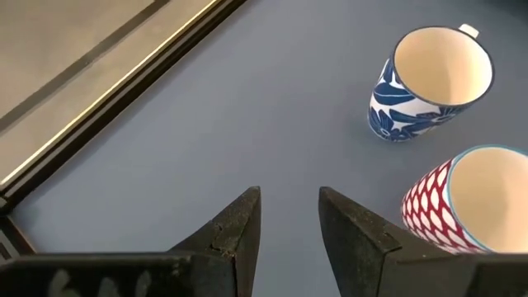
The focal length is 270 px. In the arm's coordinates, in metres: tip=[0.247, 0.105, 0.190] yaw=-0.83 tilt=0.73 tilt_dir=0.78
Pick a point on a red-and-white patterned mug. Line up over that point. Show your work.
Red-and-white patterned mug: pixel (464, 205)
Going straight down, the gripper lands at: (282, 234)
Gap right in the image ≈ 0.183 m
Gap up in the image ≈ 0.024 m
Image right, in the arm's axes = (cos(yaw), sin(yaw)) = (cos(-0.83), sin(-0.83)) = (0.675, -0.738)
Image up, in the arm's axes = (-sin(yaw), cos(yaw)) = (0.738, 0.675)
Move = gap right × image right + gap up × image up = 0.183 × (0.675, -0.738) + 0.024 × (0.738, 0.675) = (0.141, -0.119) m
Goal = tip + move = (0.247, 0.105) + (0.141, -0.119) = (0.388, -0.014) m
Distance to move = √(0.141² + (-0.119)²) = 0.185 m
Already lined up (within 0.02 m)? 0.185 ≥ 0.02, so no
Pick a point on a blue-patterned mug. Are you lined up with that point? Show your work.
Blue-patterned mug: pixel (435, 79)
Going straight down, the gripper lands at: (282, 234)
Gap right in the image ≈ 0.153 m
Gap up in the image ≈ 0.139 m
Image right, in the arm's axes = (cos(yaw), sin(yaw)) = (cos(-0.83), sin(-0.83)) = (0.675, -0.738)
Image up, in the arm's axes = (-sin(yaw), cos(yaw)) = (0.738, 0.675)
Move = gap right × image right + gap up × image up = 0.153 × (0.675, -0.738) + 0.139 × (0.738, 0.675) = (0.206, -0.019) m
Goal = tip + move = (0.247, 0.105) + (0.206, -0.019) = (0.453, 0.086) m
Distance to move = √(0.206² + (-0.019)²) = 0.207 m
Lined up (within 0.02 m)? 0.207 ≥ 0.02, so no
